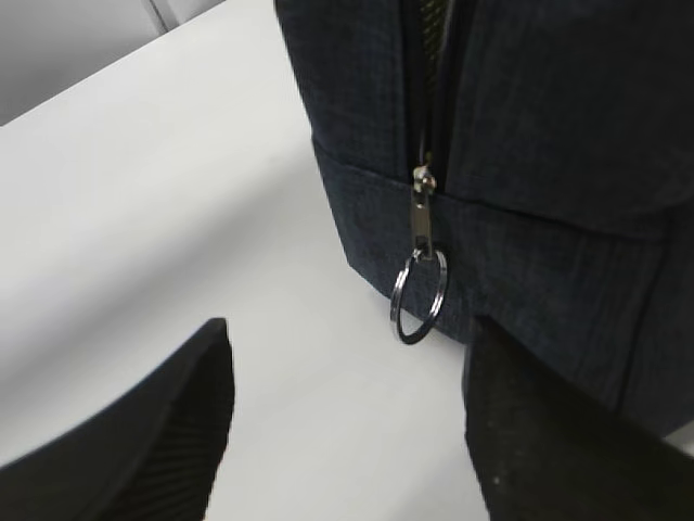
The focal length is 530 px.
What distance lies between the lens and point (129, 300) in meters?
0.30

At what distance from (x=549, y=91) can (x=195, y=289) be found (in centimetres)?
23.2

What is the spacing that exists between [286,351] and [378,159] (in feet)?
0.40

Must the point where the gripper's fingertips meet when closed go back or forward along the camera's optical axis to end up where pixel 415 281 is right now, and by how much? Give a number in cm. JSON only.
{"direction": "forward", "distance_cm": 5.9}

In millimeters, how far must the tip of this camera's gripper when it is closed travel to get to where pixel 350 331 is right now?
113

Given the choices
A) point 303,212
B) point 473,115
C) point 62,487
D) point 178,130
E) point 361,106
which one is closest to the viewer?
point 62,487

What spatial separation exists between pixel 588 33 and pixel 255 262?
0.742 ft

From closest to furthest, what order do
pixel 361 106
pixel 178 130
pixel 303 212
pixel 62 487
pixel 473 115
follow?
1. pixel 62 487
2. pixel 473 115
3. pixel 361 106
4. pixel 303 212
5. pixel 178 130

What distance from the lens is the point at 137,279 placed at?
0.31 metres

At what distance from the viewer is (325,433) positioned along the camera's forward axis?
0.661ft

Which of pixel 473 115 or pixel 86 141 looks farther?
pixel 86 141

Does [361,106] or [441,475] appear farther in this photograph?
[441,475]

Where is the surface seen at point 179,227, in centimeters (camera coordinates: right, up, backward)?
(-10.6, 0.9, -33.3)

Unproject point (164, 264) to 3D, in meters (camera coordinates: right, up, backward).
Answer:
(-0.108, -0.013, -0.311)

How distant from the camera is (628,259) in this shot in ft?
0.40

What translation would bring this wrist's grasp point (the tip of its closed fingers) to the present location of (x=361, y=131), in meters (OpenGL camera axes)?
(0.004, 0.054, -0.020)

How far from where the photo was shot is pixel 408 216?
0.507 ft

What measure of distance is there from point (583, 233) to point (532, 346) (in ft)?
0.16

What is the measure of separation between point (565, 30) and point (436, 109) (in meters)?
0.04

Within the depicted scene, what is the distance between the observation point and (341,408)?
0.21m

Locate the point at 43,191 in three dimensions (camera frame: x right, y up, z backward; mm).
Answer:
(-245, 40, -430)

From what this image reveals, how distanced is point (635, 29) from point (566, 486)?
6.4 cm

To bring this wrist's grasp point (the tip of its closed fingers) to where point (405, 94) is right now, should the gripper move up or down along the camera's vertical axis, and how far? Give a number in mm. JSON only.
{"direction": "up", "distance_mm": 59}

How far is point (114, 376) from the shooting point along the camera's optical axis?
25.8 centimetres

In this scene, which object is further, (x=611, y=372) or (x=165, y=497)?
(x=611, y=372)

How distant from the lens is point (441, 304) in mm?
172

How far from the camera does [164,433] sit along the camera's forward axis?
0.08m
